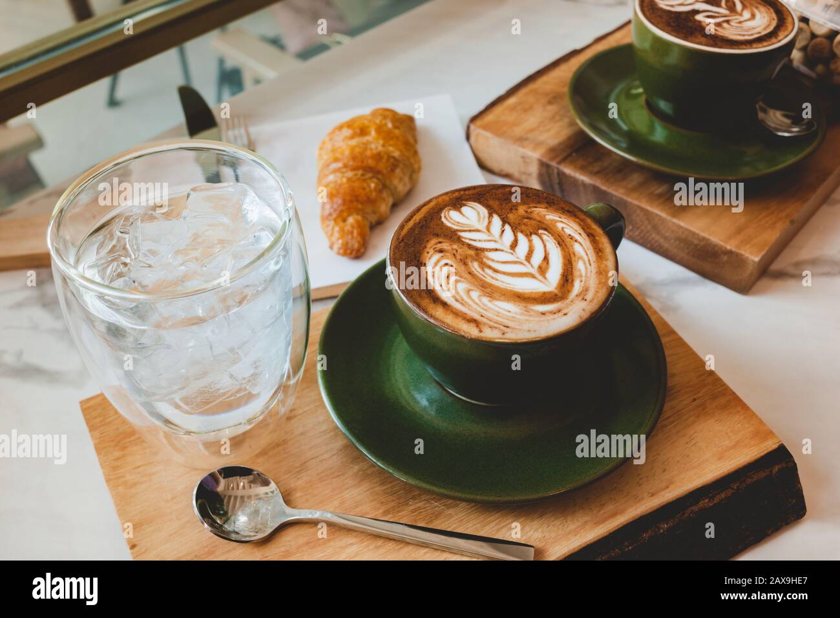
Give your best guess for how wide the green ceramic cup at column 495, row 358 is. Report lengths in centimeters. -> 9 cm
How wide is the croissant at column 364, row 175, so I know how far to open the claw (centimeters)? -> 5 cm
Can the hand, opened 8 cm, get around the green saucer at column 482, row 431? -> no
